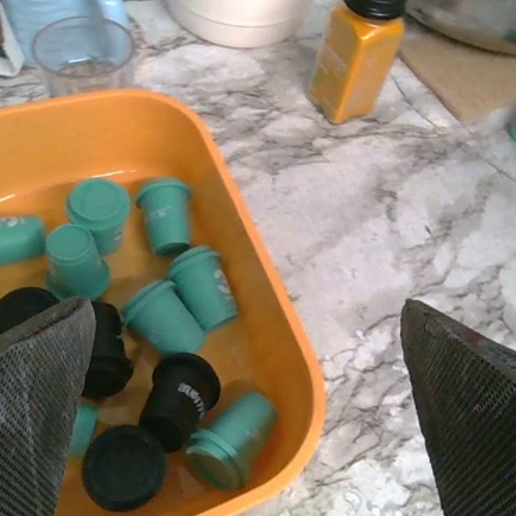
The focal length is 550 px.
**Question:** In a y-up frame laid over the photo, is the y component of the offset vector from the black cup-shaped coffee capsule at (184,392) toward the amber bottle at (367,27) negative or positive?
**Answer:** positive

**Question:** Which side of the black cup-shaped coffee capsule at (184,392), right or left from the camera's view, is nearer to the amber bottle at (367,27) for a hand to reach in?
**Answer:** right

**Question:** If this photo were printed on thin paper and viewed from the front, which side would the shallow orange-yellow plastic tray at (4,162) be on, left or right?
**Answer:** left

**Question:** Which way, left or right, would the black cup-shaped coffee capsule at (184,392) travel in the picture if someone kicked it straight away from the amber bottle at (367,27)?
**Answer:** left

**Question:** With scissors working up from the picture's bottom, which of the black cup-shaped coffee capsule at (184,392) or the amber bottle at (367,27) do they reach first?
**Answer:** the black cup-shaped coffee capsule

